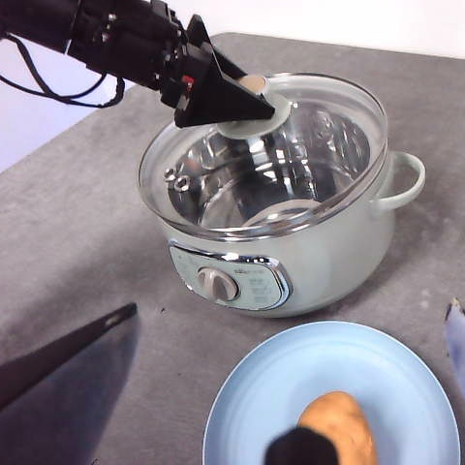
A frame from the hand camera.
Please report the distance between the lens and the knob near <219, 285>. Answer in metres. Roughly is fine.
I'd estimate 0.38 metres.
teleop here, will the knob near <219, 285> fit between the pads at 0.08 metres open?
yes
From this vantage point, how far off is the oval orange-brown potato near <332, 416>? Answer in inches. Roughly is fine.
Around 13 inches.
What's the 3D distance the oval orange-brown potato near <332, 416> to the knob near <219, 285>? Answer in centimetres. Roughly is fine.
That's roughly 14 centimetres.
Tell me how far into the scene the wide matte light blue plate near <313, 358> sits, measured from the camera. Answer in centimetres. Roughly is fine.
The wide matte light blue plate near <313, 358> sits about 41 centimetres away.
